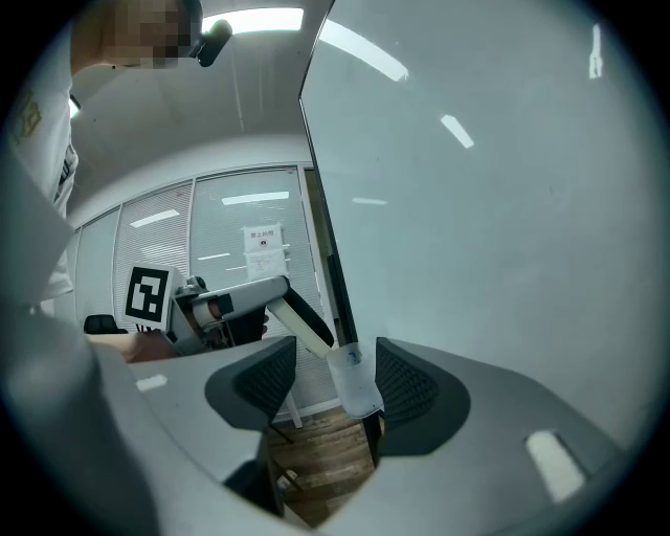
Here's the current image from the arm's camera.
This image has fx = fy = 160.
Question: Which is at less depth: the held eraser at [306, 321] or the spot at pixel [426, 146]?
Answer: The spot at pixel [426, 146].

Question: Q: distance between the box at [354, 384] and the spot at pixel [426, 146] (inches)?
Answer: Approximately 10.9 inches.

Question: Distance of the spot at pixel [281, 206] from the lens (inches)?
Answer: Approximately 52.9 inches.

